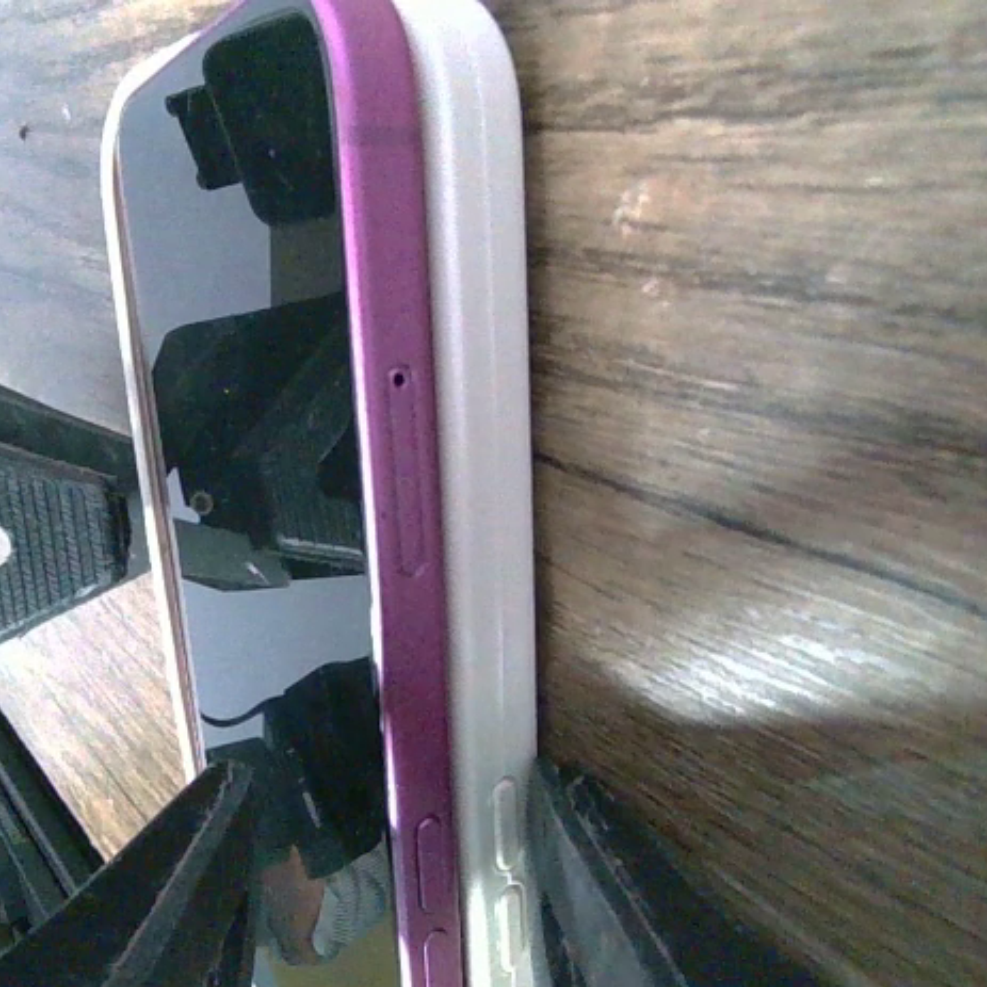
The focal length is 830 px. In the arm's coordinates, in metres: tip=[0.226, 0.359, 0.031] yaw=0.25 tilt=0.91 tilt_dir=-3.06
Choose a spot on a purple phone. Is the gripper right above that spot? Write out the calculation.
Purple phone: at (267, 203)
Spot straight below the gripper: (393, 811)
Offset right in the image ≈ -0.016 m
Offset up in the image ≈ 0.066 m
Image right, in the arm's axes = (cos(yaw), sin(yaw)) = (cos(0.25), sin(0.25)) = (0.969, 0.247)
Image up, in the arm's axes = (-sin(yaw), cos(yaw)) = (-0.247, 0.969)
Move = offset right × image right + offset up × image up = -0.016 × (0.969, 0.247) + 0.066 × (-0.247, 0.969) = (-0.032, 0.060) m
Target = tip + move = (0.226, 0.359) + (-0.032, 0.060) = (0.194, 0.419) m
Distance to move = √((-0.032)² + 0.060²) = 0.068 m
Lined up (within 0.02 m)? 0.068 ≥ 0.02, so no
